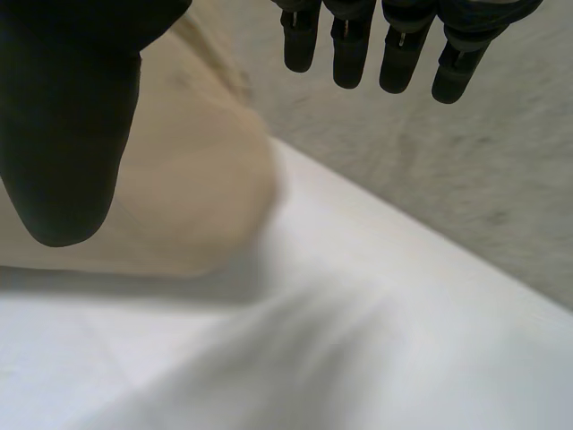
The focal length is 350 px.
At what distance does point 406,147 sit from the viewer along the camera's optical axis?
2.029 ft

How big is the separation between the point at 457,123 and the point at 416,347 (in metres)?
0.41

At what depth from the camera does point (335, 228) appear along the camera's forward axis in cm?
45.3

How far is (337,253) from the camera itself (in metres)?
0.39

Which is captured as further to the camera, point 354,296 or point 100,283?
point 354,296

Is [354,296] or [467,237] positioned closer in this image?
[354,296]

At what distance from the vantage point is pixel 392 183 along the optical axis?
2.111ft

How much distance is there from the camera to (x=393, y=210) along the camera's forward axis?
0.63 metres

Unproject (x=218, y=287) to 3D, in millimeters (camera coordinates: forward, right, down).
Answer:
(276, -51, 59)

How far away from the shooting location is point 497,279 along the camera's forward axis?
51.4cm

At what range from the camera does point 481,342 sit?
1.118 feet

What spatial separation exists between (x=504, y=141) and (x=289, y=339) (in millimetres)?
475

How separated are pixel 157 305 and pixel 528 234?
54.2 cm

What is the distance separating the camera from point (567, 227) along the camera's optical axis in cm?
50.0

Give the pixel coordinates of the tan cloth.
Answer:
(180, 179)

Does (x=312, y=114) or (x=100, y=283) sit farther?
(x=312, y=114)

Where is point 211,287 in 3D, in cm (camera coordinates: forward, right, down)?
(27.3, -5.6, 5.8)

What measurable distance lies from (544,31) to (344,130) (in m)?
0.33
